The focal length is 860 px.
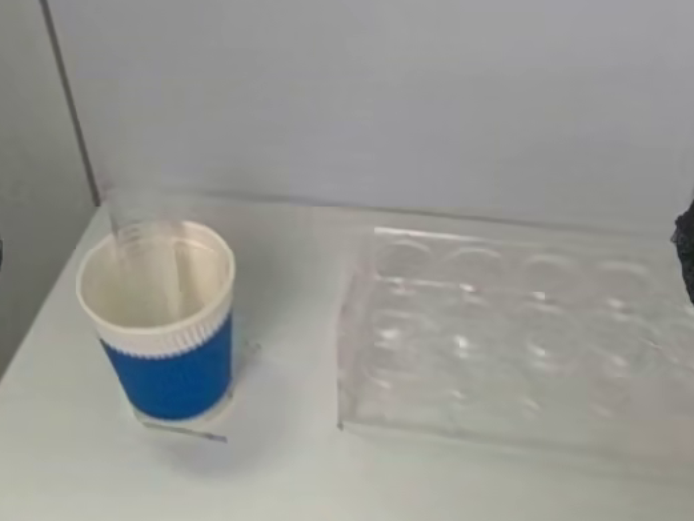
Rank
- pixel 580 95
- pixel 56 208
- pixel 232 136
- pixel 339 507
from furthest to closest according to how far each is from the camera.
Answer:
pixel 56 208 > pixel 232 136 > pixel 580 95 > pixel 339 507

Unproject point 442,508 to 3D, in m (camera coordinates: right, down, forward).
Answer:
(0.047, 0.124, 0.436)

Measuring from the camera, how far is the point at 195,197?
61.1 centimetres

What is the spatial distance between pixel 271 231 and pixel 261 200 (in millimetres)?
23

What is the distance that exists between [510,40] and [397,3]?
6.6 cm

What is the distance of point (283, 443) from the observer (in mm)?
466

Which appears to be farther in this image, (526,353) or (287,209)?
(287,209)

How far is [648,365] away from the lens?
0.44m

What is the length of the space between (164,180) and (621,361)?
1.080 feet

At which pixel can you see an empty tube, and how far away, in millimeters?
(135, 240), 464 millimeters

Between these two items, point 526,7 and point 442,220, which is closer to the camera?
point 526,7

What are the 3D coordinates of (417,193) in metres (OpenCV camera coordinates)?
(0.045, -0.044, 0.568)

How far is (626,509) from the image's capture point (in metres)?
0.43

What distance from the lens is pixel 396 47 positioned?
497mm

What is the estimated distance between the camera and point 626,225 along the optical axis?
55.6 centimetres

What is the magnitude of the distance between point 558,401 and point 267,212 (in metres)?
0.25

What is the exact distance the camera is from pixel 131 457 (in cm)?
46.1

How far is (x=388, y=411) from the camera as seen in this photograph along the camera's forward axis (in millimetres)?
466
